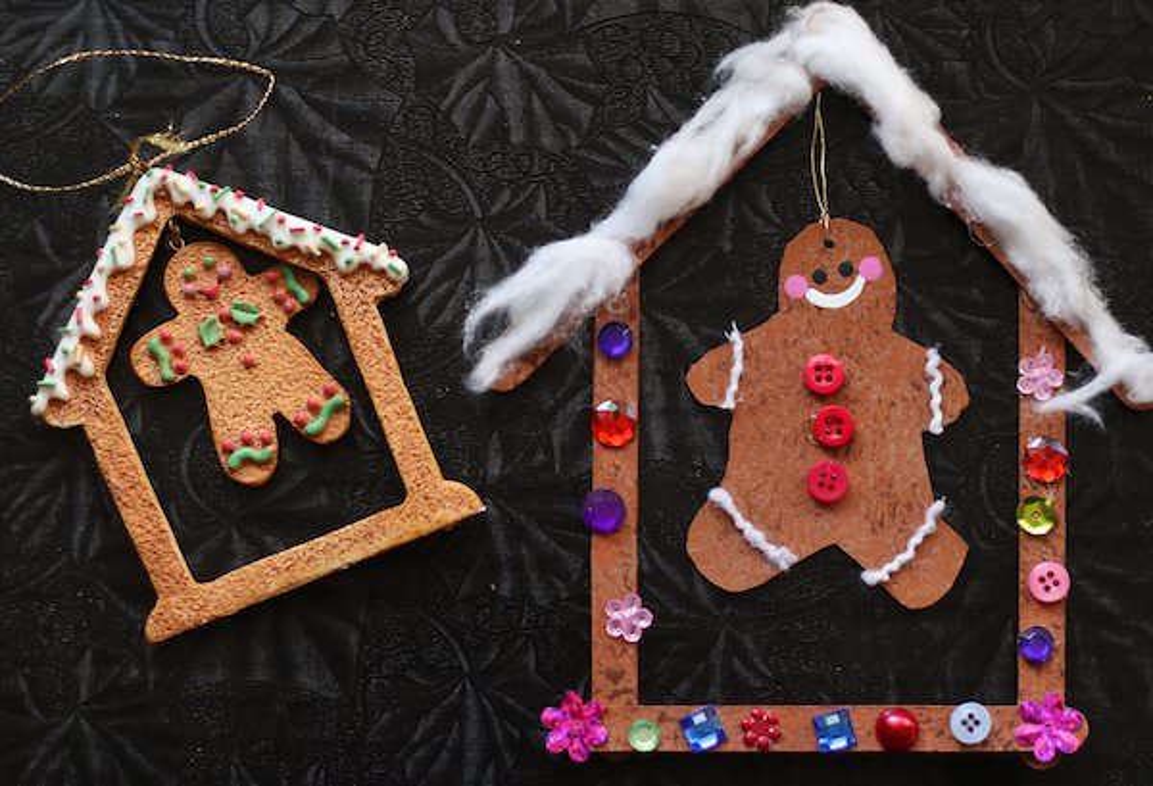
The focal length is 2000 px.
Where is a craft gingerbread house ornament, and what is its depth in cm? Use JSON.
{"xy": [243, 381], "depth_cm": 43.3}
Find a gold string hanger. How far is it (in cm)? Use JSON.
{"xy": [819, 164], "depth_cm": 43.6}
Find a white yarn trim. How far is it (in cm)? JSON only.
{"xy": [735, 368], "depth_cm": 43.4}
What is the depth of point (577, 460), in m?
0.435
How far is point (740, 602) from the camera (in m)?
0.432
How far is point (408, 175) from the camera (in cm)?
44.0
